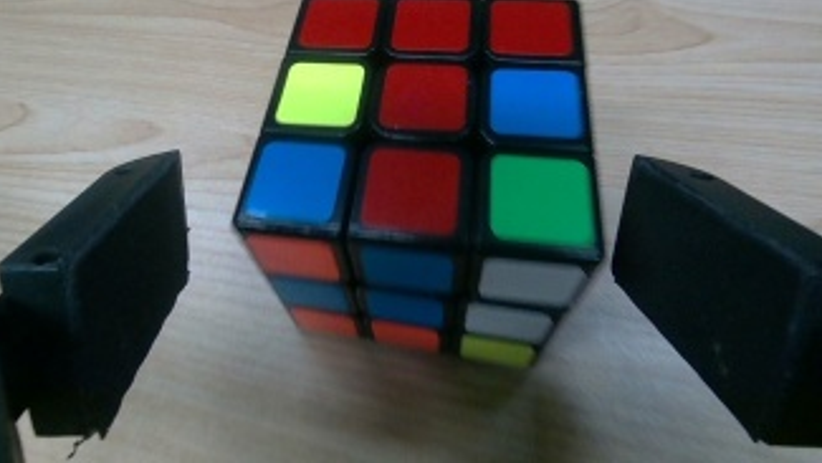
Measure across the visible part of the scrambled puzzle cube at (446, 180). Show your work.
True size ~ 4.9 cm
Opposite edges: (247, 177), (596, 183)
Size in pixels = sqrt((596 - 247)**2 + (183 - 177)**2) = 349 px
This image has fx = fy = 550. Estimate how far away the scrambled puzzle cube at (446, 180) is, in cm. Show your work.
Depth = focal length * true size / size in pixels = 550 * 4.9 / 349 = 7.7 cm
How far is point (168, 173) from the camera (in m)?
0.088
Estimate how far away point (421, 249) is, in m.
0.078
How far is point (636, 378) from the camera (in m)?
0.118
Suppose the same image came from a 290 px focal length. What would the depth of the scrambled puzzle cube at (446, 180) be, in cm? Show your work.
Depth = focal length * true size / size in pixels = 290 * 4.9 / 349 = 4.1 cm
